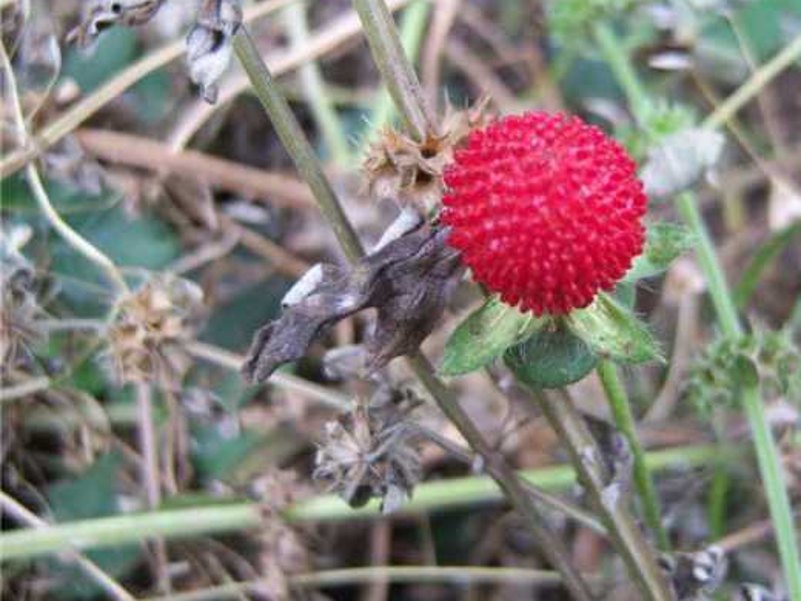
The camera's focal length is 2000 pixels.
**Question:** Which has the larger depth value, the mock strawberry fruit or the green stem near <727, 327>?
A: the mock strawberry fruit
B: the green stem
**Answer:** B

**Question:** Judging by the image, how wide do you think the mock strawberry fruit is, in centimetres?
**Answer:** 1.2cm

